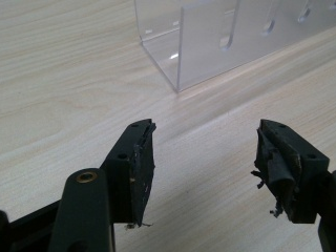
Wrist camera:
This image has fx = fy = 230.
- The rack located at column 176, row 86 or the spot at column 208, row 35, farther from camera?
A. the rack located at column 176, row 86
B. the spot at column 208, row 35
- A
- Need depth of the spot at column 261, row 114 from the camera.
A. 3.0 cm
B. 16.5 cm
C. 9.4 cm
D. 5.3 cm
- B
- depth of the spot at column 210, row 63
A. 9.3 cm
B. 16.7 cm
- B
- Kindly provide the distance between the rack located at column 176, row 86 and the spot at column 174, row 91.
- 0.5 cm
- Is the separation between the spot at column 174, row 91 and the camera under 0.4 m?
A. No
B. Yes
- B
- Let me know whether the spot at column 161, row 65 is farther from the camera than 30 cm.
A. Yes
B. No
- B
